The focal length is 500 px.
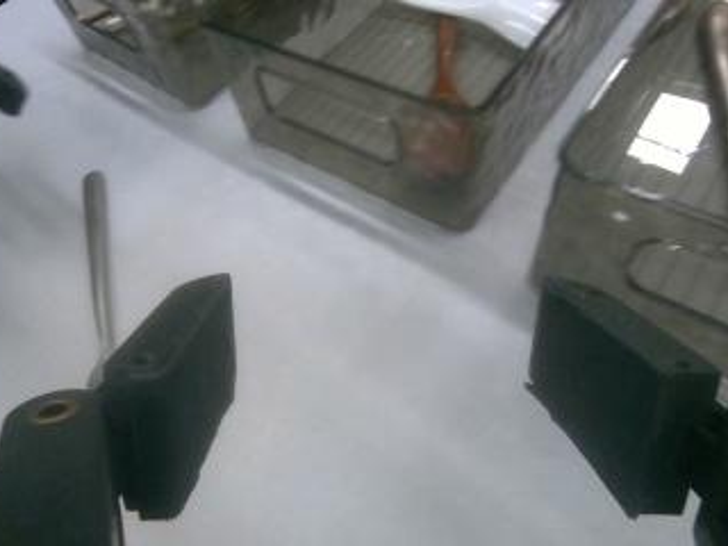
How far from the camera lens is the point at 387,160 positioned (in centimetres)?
23.0

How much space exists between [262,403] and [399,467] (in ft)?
0.208

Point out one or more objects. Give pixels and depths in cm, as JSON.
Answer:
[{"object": "fork handle", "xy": [96, 258], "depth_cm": 26.1}, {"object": "basket", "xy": [676, 244], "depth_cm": 15.9}]

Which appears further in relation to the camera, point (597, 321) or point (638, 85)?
point (638, 85)

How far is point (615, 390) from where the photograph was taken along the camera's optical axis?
0.254ft

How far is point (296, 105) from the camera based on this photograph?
0.298m

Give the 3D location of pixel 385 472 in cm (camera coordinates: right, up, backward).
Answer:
(0.8, -7.7, -19.2)

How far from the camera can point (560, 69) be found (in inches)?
9.67

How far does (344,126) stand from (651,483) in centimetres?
25.0

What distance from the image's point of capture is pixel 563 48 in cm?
23.1

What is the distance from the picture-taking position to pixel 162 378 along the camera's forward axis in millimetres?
63

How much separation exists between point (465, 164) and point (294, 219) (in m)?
0.098

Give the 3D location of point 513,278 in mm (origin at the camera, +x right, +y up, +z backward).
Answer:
(68, -3, -230)

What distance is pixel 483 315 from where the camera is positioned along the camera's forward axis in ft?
0.728

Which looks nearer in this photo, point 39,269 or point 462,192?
point 462,192

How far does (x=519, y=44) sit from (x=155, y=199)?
23.2 cm

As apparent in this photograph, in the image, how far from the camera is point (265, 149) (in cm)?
29.2

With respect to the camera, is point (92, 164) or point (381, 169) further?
point (92, 164)
